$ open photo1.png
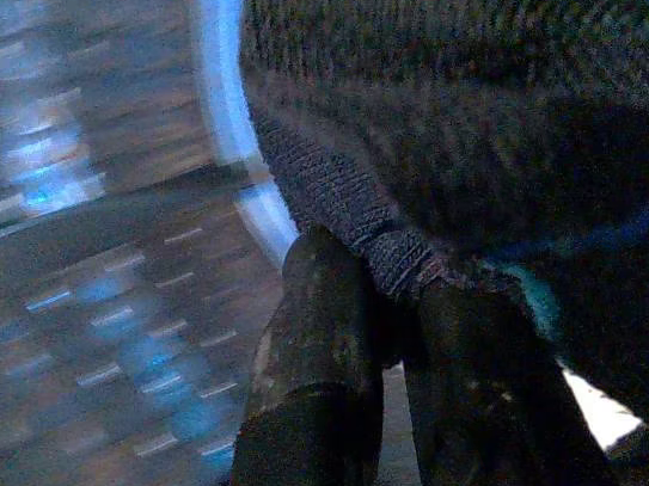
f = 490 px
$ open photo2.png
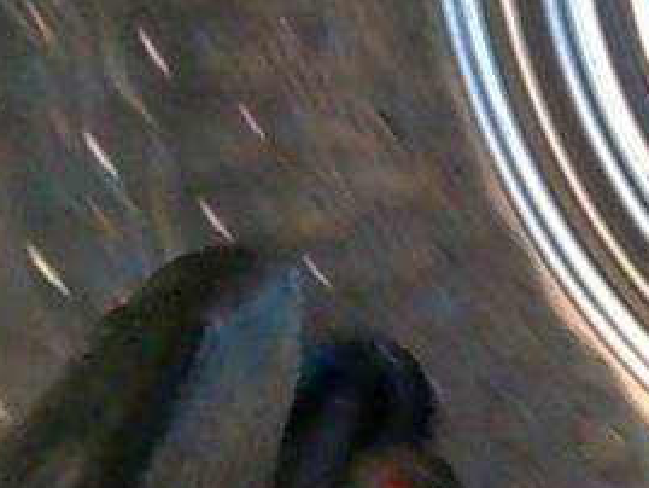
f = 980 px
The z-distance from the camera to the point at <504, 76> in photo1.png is 7.1cm.
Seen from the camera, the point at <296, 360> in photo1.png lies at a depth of 6.0cm.
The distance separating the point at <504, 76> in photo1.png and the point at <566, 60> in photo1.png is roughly 0.9cm.
